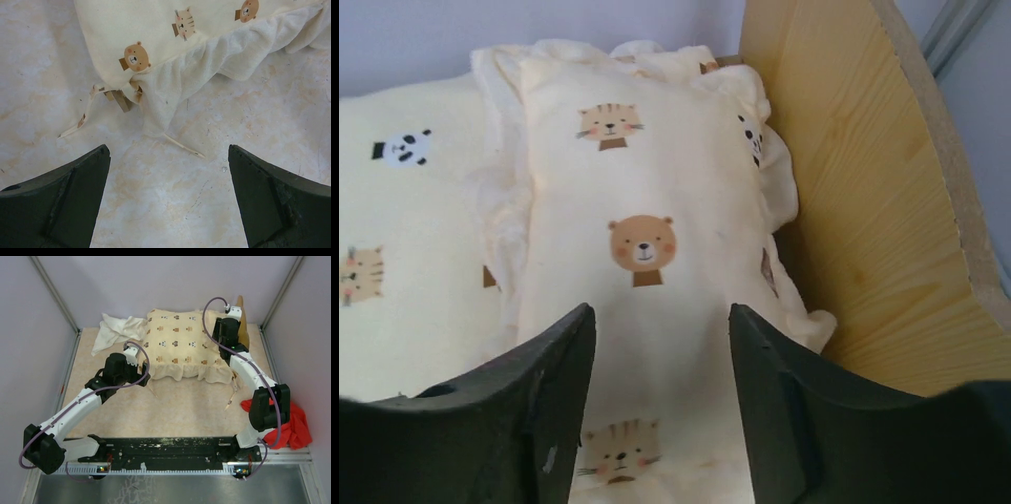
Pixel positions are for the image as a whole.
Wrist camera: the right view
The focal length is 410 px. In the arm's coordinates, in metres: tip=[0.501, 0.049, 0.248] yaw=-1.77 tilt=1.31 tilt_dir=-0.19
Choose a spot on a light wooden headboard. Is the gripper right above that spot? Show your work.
Light wooden headboard: at (864, 178)
Spot straight below the gripper: (665, 314)
Error right in the image ≈ 0.084 m
Error up in the image ≈ 0.058 m
Image right, in the arm's axes = (cos(yaw), sin(yaw)) = (cos(-1.77), sin(-1.77)) = (-0.198, -0.980)
Image up, in the arm's axes = (-sin(yaw), cos(yaw)) = (0.980, -0.198)
Move = error right × image right + error up × image up = 0.084 × (-0.198, -0.980) + 0.058 × (0.980, -0.198) = (0.040, -0.094) m
Target = tip + move = (0.501, 0.049) + (0.040, -0.094) = (0.541, -0.045) m
Length of the move = √(0.040² + (-0.094)²) = 0.102 m
Lined up (within 0.02 m)? 0.102 ≥ 0.02, so no
